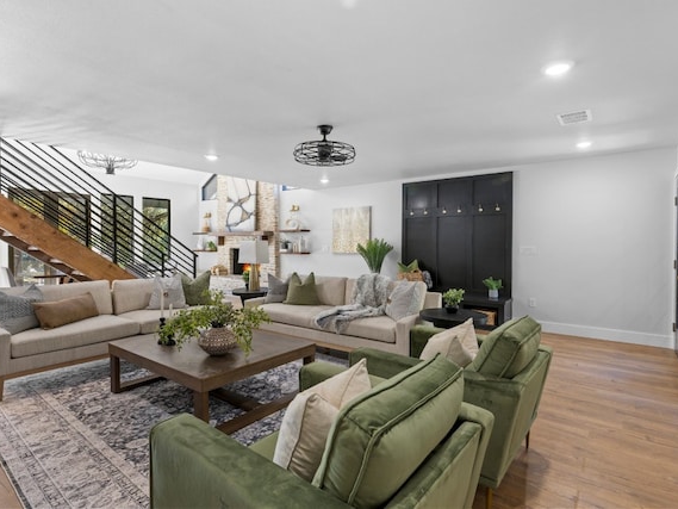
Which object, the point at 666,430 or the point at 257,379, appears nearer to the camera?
the point at 666,430

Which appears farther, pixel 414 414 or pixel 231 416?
pixel 231 416

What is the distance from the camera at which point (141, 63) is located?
2496mm

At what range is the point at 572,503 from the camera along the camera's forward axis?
1.94 metres

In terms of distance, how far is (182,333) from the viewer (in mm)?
2750

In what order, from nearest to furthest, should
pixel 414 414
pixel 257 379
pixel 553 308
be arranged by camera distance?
pixel 414 414 < pixel 257 379 < pixel 553 308

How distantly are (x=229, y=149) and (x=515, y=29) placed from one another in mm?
3520

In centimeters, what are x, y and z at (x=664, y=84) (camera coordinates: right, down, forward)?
(234, -123, 287)

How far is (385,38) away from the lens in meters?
2.21

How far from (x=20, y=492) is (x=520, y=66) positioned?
3719 mm

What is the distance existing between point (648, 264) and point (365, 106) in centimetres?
410

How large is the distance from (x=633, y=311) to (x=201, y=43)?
18.2 ft

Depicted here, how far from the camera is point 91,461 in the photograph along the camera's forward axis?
219 centimetres

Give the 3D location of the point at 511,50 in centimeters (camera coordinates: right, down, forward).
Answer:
(103, -121, 235)

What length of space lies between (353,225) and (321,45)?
5.29m

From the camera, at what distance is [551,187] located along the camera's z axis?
5.46m

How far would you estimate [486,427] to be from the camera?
1413 mm

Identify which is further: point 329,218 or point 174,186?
point 174,186

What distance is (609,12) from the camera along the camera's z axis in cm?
198

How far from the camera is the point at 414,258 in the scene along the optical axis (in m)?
6.74

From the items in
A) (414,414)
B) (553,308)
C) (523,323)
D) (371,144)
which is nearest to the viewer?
(414,414)

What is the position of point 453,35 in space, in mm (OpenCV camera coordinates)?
(632, -1214, 2178)

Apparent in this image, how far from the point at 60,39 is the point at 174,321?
72.7 inches
